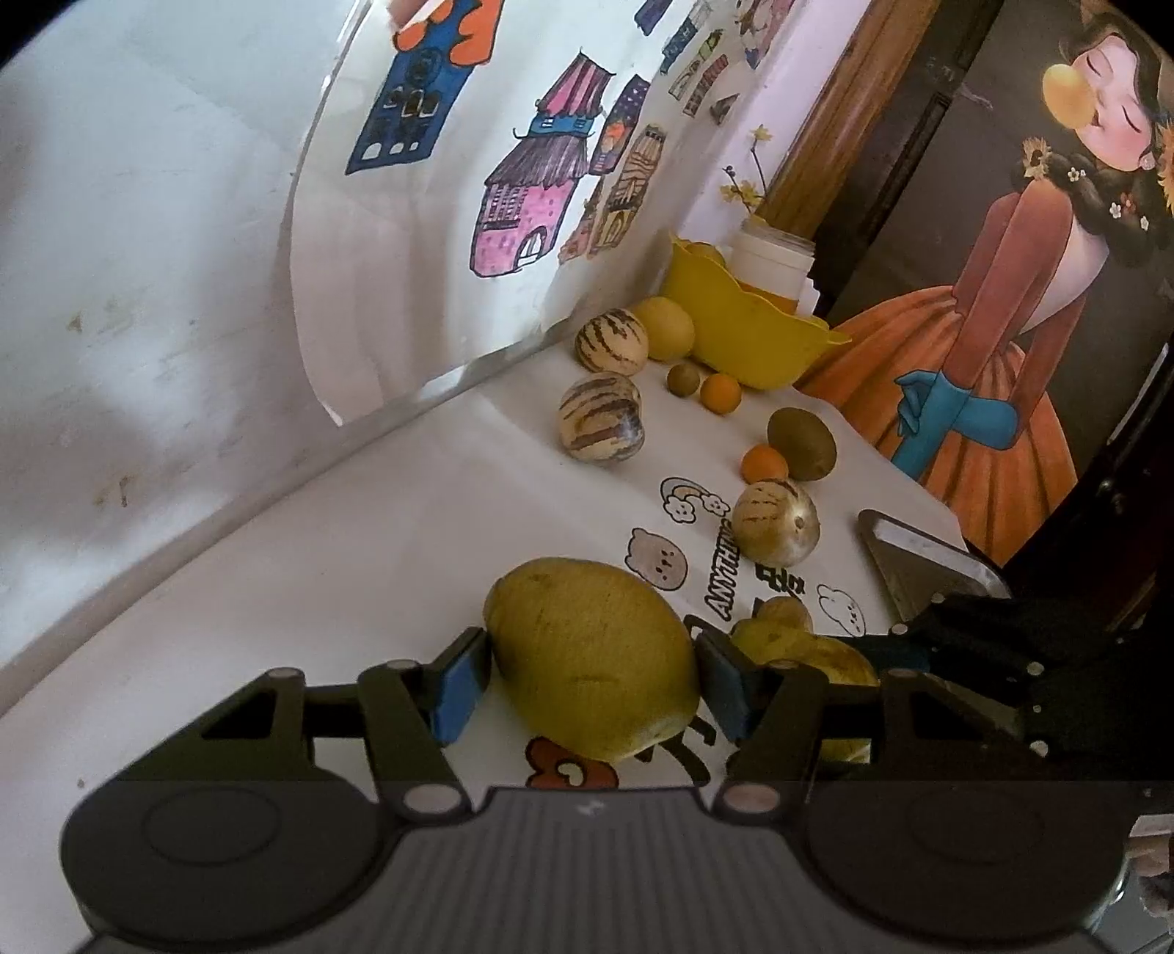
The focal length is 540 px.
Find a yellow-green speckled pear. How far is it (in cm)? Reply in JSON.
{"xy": [593, 654], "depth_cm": 12.6}
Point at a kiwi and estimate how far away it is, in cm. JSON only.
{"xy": [797, 432], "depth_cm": 39.2}
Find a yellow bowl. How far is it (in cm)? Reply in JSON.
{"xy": [748, 339], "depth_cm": 46.8}
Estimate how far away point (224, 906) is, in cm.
3.3
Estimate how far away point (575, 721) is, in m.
0.124
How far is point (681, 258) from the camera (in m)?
0.474
